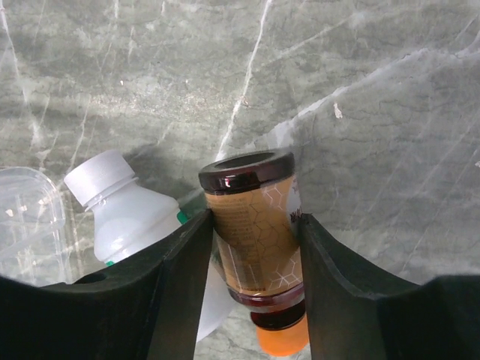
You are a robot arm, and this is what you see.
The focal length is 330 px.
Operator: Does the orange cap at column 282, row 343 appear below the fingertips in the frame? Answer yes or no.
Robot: Yes.
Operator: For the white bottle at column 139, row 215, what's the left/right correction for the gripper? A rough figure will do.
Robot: Best guess: 2 in to the left.
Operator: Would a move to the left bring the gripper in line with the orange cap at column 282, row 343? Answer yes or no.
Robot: no
